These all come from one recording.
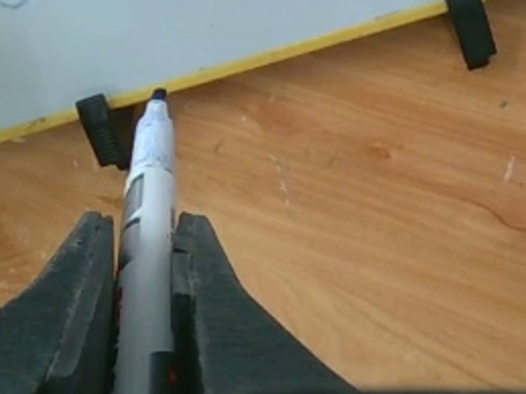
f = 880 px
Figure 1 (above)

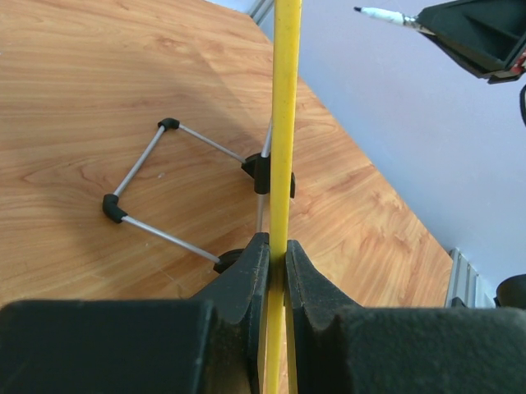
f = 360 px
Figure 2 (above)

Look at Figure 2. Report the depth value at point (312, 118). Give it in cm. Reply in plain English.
Depth: 68.1 cm.
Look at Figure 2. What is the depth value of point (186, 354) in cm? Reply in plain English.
3.1 cm, roughly.
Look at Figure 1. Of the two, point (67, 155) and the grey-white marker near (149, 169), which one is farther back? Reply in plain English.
Point (67, 155) is deeper.
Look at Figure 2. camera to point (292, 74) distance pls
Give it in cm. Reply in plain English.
Depth: 9.3 cm.
